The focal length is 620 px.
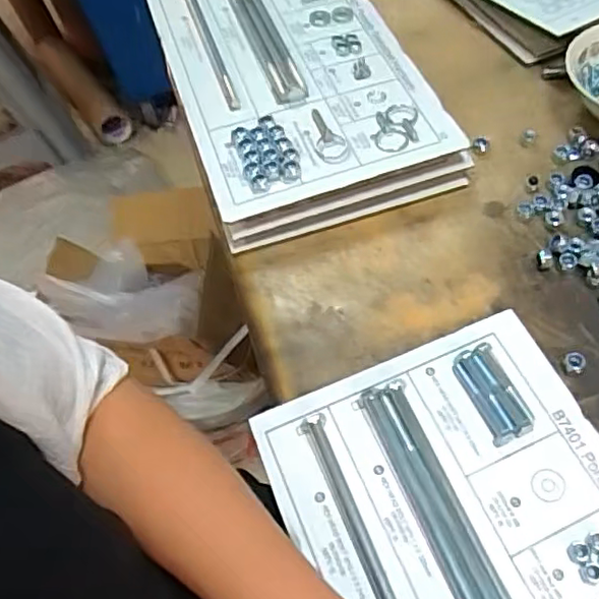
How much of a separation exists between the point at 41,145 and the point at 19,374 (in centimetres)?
157.8

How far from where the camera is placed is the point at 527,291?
0.489 meters

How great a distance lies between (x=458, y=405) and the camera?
1.432 feet

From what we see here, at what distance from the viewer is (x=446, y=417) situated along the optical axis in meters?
0.433

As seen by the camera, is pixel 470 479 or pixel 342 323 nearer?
pixel 470 479

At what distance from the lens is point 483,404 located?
1.412 ft

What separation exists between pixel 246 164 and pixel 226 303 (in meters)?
0.496

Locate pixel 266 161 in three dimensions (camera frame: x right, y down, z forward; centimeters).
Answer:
(-2.4, -11.9, 56.3)

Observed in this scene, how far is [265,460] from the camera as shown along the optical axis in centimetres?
44.3

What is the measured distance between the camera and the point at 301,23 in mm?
691

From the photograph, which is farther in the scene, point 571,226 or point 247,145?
point 247,145

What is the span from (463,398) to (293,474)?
0.133 metres

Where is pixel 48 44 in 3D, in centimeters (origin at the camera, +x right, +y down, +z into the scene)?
(-73.6, -76.7, 211.0)

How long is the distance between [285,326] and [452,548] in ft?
0.709

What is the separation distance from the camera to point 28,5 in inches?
80.63

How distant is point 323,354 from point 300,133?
0.713 ft

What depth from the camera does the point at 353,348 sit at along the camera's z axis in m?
0.486

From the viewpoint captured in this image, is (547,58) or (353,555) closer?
(353,555)

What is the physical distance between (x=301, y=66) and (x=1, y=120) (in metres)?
1.550

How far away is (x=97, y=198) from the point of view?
1.670 metres

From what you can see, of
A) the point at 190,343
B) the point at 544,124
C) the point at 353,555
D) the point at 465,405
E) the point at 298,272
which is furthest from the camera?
the point at 190,343

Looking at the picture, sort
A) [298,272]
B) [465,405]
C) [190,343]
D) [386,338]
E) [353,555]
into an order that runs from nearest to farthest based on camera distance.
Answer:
1. [353,555]
2. [465,405]
3. [386,338]
4. [298,272]
5. [190,343]

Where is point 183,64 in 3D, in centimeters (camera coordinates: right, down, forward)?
(-11.1, -23.6, 67.8)
